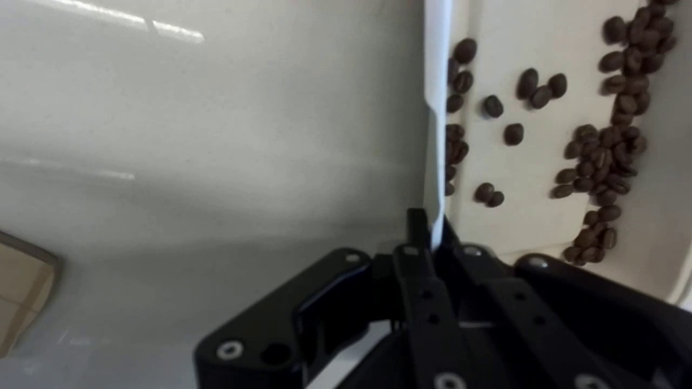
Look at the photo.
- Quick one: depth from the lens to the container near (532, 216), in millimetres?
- 217 millimetres.
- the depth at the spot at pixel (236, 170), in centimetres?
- 17.7 centimetres.
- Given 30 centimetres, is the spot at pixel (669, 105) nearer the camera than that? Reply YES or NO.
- YES.
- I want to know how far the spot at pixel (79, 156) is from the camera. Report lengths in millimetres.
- 162 millimetres.
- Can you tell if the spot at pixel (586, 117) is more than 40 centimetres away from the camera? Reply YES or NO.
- NO.
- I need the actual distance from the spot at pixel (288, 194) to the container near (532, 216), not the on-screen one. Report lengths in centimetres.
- 13.3 centimetres.
